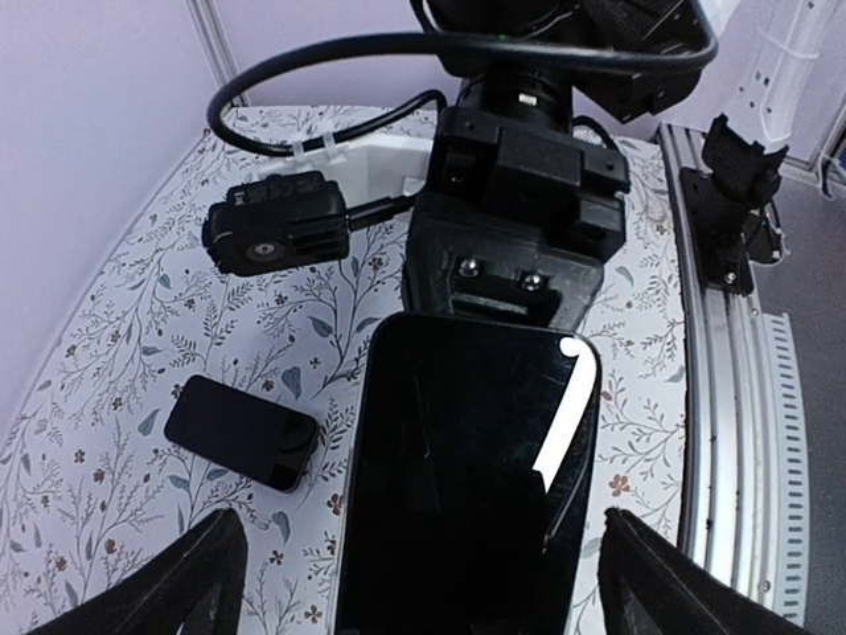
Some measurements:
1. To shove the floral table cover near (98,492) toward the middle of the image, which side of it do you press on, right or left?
left
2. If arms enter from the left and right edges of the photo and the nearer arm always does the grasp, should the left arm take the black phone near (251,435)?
yes
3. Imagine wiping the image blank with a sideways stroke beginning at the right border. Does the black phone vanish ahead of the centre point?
no
